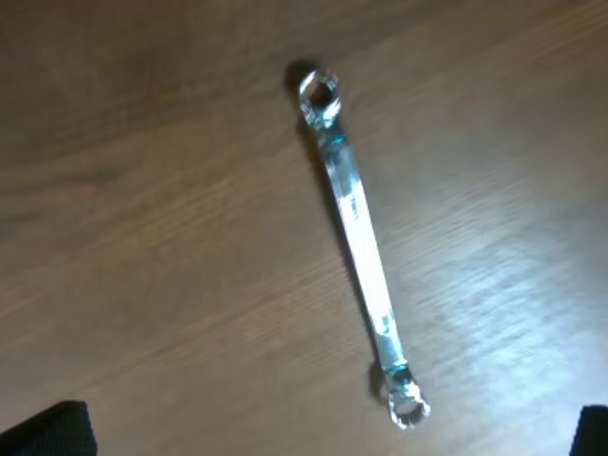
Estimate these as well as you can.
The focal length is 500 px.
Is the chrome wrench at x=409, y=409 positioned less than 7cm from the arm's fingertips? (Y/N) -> N
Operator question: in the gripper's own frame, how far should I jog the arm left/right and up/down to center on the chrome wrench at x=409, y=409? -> right: 3.8cm, down: 10.4cm
